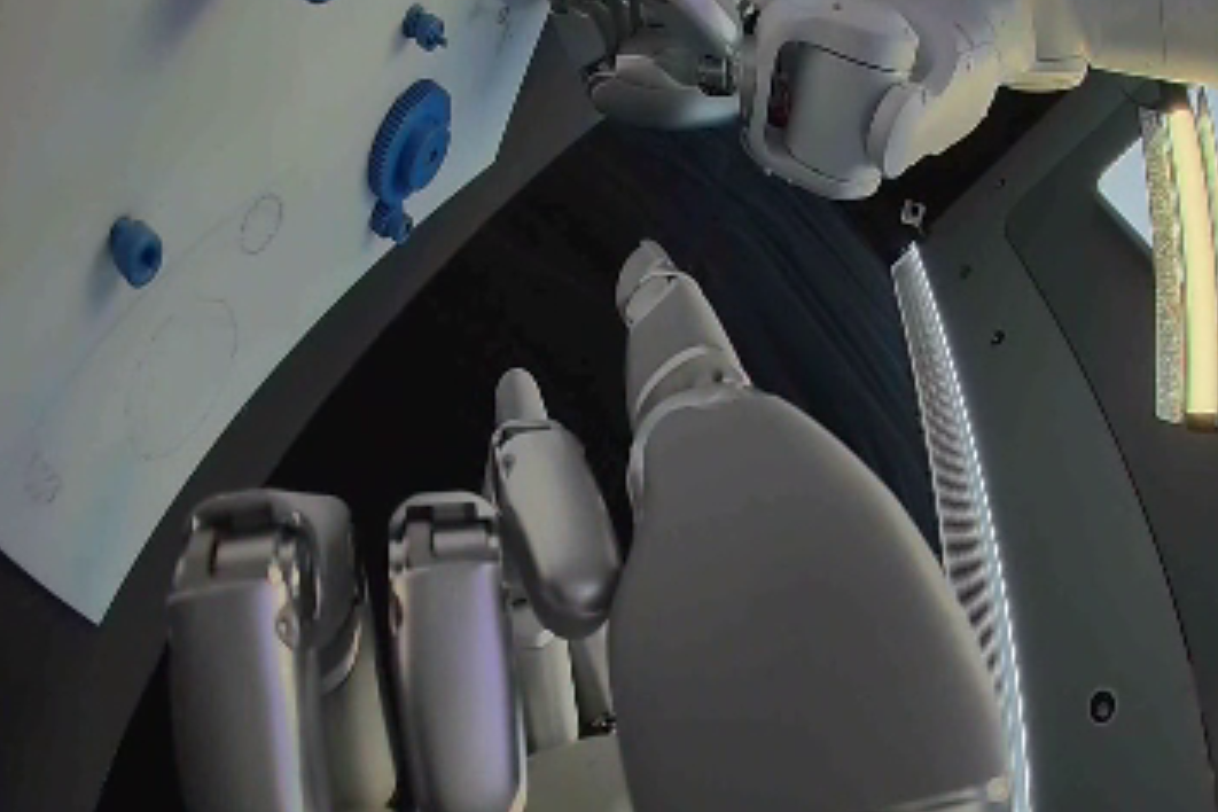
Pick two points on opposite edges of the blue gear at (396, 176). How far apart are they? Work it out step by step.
Actual span ~ 8.1 cm
Endpoints: (372, 230), (439, 82)
Span in the image = sqrt((439 - 372)**2 + (230 - 82)**2) = 162 px
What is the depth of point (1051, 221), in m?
1.651
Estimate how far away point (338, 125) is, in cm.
16.2
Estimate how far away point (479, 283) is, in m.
0.678
